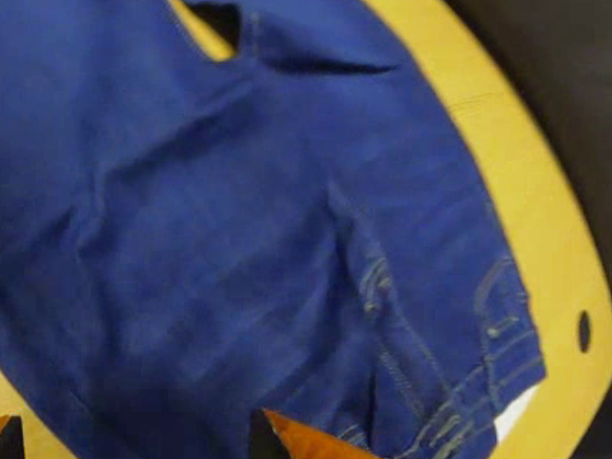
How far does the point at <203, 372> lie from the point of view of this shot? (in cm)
Looks like 21 cm.
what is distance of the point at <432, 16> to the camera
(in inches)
I'd estimate 23 in.
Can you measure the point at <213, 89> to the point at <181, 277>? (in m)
I'd say 0.14 m.
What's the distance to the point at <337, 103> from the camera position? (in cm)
Maybe 33 cm.
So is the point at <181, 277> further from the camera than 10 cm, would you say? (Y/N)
Y
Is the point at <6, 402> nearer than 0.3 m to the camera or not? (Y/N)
Y
